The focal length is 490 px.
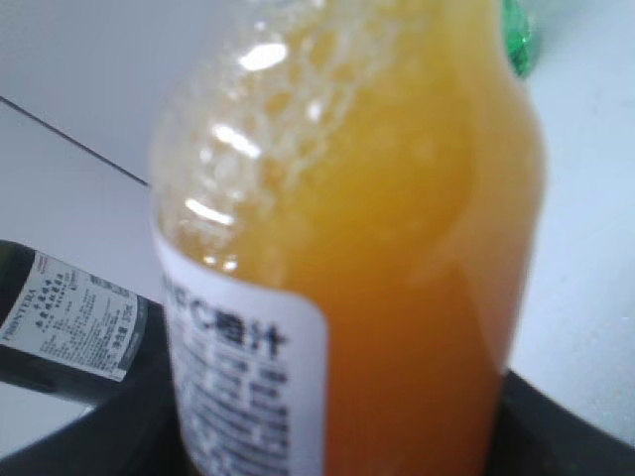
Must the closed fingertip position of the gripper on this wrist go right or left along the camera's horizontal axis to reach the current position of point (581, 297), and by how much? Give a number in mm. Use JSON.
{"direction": "right", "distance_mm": 90}

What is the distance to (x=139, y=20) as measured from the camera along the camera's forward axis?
0.35 meters

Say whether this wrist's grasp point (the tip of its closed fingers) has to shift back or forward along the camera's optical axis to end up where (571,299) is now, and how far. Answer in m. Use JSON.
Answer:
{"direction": "forward", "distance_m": 0.054}

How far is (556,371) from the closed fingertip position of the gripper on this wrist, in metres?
0.09

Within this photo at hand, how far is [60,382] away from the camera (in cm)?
22.8

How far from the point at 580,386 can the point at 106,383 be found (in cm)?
20.3

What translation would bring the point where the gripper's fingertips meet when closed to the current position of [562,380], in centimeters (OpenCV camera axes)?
(7.8, 1.7, 4.3)

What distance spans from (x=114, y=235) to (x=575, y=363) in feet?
1.14

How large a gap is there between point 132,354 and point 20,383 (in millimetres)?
48

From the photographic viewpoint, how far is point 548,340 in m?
0.17

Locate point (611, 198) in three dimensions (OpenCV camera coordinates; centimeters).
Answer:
(11.0, -0.9, 18.4)

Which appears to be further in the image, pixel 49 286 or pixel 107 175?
pixel 107 175

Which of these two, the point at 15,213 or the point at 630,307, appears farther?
the point at 15,213

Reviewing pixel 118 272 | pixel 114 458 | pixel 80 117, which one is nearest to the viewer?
pixel 114 458

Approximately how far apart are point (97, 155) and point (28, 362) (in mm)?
195

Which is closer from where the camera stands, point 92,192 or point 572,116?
point 572,116

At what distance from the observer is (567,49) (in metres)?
0.24

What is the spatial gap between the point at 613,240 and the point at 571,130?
6.1 centimetres

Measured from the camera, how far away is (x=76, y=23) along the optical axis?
33.3 cm

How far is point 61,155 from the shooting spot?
361 millimetres

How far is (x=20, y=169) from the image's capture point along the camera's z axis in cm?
35.5

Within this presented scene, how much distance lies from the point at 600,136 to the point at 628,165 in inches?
0.81

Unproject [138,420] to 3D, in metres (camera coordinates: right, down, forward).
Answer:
(-0.027, 0.030, 0.075)

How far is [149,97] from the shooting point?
0.37m

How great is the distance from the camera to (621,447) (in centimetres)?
6.8

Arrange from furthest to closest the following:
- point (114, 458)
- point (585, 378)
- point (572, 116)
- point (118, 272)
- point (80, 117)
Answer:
point (118, 272) → point (80, 117) → point (572, 116) → point (585, 378) → point (114, 458)

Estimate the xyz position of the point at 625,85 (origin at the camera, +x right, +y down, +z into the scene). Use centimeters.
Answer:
(12.9, -5.7, 20.6)
